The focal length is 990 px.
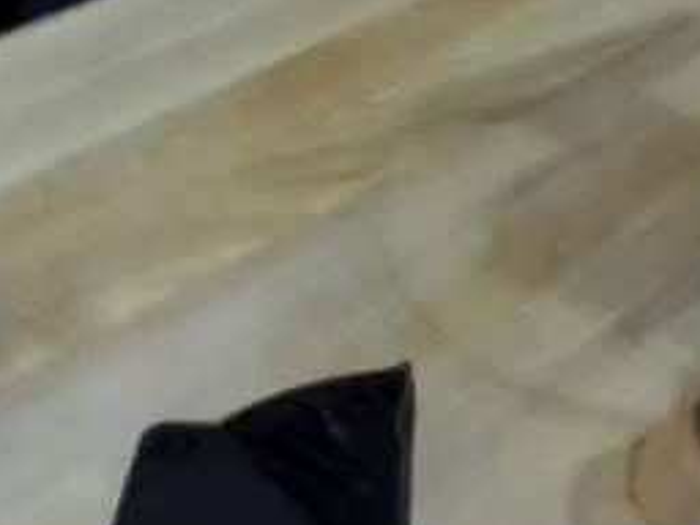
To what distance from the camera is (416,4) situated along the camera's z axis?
55.3 centimetres

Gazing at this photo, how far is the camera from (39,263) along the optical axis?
449 mm

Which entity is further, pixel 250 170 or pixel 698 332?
pixel 250 170

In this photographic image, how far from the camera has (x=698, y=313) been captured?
44.6 cm

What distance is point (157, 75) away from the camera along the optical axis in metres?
0.52

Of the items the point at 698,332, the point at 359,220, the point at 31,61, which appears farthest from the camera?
the point at 31,61

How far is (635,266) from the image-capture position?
0.46 m

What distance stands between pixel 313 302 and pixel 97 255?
9.8 cm

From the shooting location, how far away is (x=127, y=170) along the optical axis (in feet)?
1.57

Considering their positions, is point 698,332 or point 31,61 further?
point 31,61

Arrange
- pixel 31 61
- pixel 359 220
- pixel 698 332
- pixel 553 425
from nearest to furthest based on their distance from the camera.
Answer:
1. pixel 553 425
2. pixel 698 332
3. pixel 359 220
4. pixel 31 61

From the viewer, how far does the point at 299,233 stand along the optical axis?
464 millimetres

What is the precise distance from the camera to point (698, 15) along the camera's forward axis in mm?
560

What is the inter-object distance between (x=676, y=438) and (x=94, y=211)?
0.901 feet

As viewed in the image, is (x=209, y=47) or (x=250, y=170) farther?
(x=209, y=47)

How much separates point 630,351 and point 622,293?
3.0cm

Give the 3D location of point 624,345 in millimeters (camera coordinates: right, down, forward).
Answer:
(123, 37, 436)

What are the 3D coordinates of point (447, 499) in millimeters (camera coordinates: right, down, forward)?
(39, 95, 393)

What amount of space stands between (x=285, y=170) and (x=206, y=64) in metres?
0.08

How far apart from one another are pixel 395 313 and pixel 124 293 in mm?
118

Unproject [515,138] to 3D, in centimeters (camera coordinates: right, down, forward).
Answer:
(8.4, -6.2, 50.2)

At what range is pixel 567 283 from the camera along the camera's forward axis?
0.45 meters

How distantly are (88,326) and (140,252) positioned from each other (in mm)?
42
